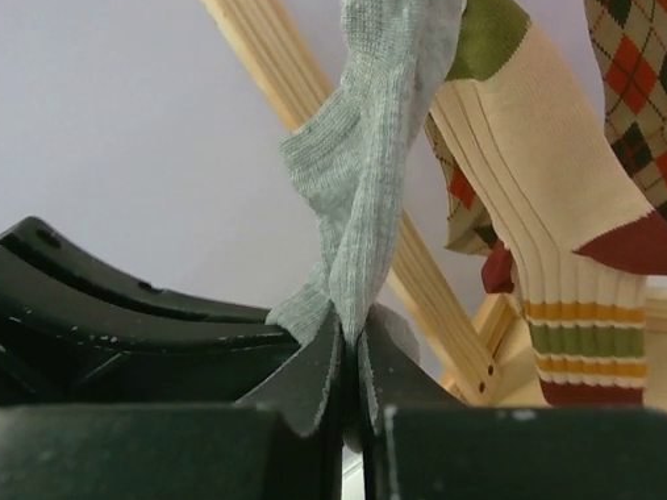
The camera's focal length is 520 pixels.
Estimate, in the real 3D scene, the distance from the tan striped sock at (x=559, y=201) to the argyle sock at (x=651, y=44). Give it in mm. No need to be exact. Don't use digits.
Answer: one hundred four millimetres
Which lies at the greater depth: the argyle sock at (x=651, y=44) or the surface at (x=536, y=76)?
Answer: the argyle sock at (x=651, y=44)
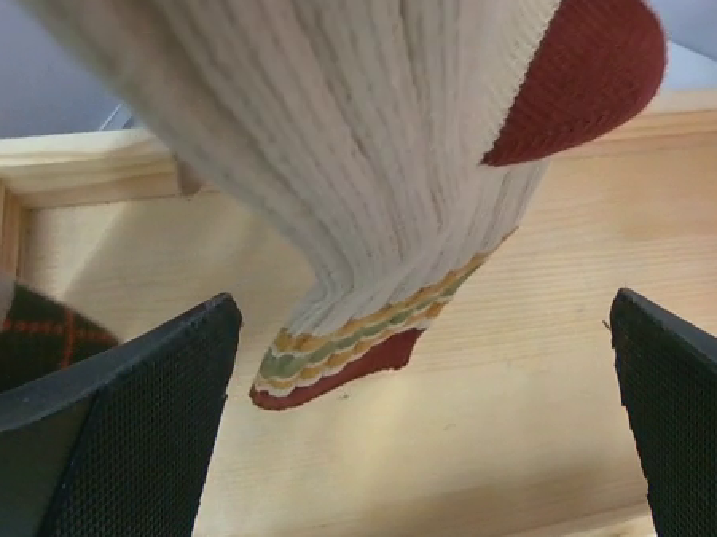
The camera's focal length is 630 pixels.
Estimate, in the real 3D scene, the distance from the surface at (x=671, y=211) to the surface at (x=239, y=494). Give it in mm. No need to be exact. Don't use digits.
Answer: three hundred millimetres
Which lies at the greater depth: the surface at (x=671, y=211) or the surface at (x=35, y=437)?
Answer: the surface at (x=671, y=211)
